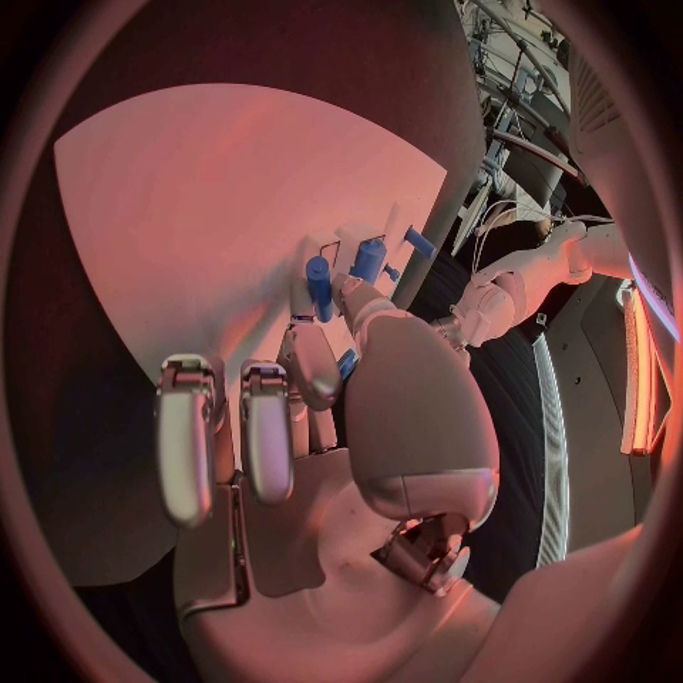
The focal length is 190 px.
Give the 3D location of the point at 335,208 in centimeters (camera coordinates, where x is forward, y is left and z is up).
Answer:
(12.0, 0.2, 7.3)

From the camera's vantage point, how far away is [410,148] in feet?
0.46

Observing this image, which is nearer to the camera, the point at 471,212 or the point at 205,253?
the point at 205,253

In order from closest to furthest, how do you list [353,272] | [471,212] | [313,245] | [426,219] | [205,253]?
[205,253] → [313,245] → [353,272] → [426,219] → [471,212]

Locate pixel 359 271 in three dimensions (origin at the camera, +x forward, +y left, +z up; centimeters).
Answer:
(14.7, -1.7, 4.4)

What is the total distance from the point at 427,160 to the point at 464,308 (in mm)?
256

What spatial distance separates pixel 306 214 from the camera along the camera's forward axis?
105 mm

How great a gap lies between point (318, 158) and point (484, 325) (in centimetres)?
36.0

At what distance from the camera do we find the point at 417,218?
0.24m

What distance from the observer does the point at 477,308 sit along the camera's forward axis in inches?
12.35

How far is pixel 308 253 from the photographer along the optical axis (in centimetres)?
12.2

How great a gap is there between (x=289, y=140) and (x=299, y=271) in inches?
2.75

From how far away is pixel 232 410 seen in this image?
156 mm

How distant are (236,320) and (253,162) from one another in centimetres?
7.2

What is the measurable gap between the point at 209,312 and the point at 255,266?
0.03 m

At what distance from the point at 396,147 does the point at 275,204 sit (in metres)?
0.12

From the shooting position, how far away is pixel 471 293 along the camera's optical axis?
1.081 ft

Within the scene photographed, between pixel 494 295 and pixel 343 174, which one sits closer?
pixel 343 174

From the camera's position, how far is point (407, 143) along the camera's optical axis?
0.13 metres

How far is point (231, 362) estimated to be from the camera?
123 millimetres

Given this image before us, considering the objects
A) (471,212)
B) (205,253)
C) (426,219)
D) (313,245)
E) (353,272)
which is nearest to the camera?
(205,253)

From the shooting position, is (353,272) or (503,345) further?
(503,345)

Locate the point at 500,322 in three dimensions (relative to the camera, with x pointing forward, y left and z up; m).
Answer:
(0.291, -0.314, 0.028)
